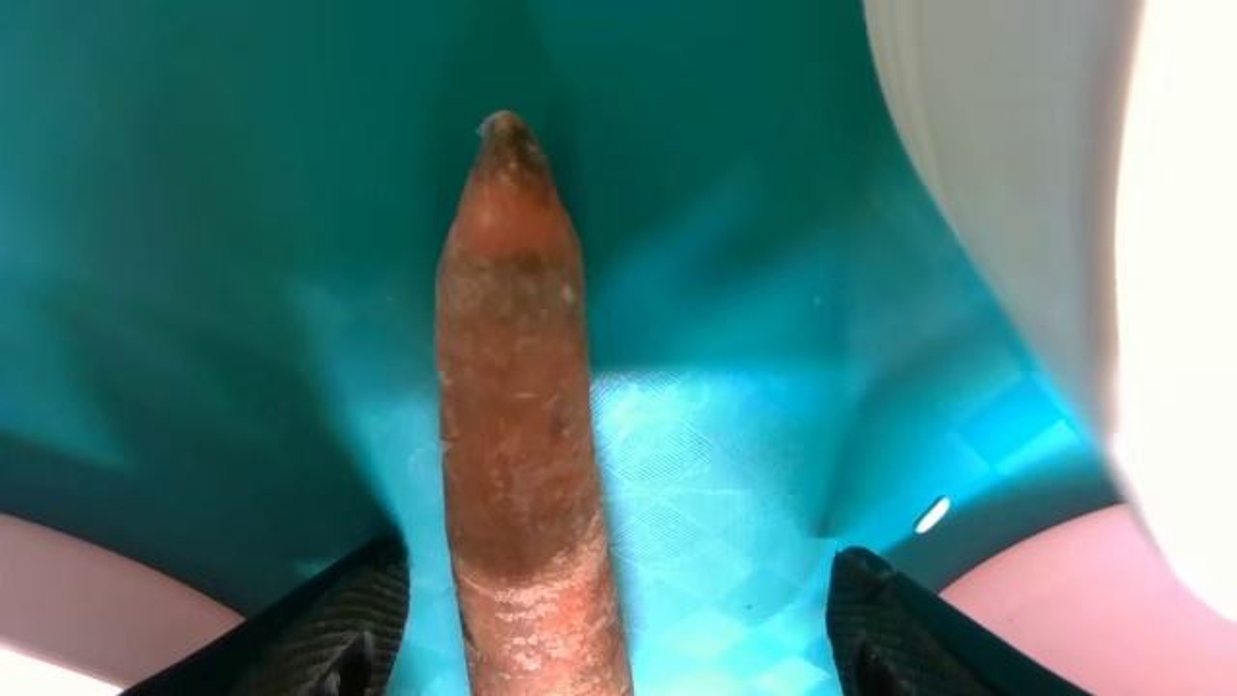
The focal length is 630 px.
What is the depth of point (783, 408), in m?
0.087
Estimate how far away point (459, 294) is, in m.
0.062
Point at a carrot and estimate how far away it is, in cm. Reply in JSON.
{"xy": [526, 522], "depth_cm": 7.1}
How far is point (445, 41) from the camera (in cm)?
6.0
